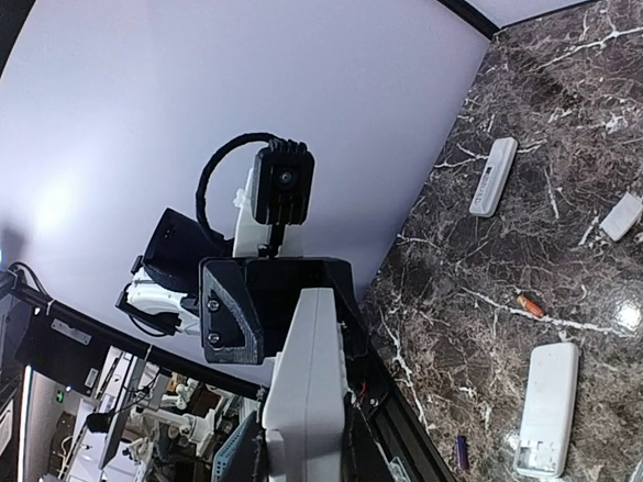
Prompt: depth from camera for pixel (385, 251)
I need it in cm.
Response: Maybe 81.0 cm.

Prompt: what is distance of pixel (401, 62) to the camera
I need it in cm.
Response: Roughly 72.2 cm.

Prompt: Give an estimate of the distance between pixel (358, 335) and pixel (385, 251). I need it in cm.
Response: Close to 62.8 cm.

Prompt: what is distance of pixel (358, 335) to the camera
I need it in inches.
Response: The camera is 7.6 in from pixel (358, 335).

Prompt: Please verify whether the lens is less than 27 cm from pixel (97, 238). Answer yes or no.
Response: no

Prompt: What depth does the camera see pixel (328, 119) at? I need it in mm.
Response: Close to 720 mm.

